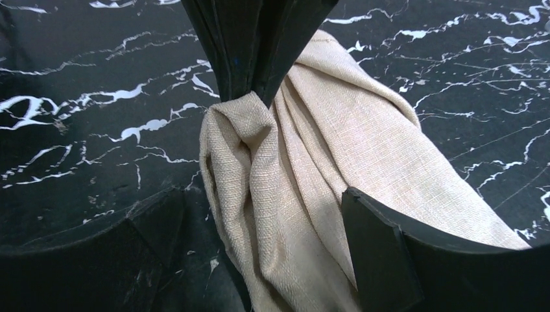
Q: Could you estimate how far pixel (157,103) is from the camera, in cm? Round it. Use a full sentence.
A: Looking through the camera, pixel (157,103) is about 19 cm away.
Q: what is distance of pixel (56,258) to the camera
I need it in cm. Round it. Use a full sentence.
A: The estimated depth of pixel (56,258) from the camera is 6 cm.
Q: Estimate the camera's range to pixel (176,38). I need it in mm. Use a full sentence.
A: The depth of pixel (176,38) is 227 mm.
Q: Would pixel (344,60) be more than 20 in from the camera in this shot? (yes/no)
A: no
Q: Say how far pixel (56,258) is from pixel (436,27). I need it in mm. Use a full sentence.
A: The estimated distance from pixel (436,27) to pixel (56,258) is 347 mm.
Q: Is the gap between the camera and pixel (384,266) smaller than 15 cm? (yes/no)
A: yes
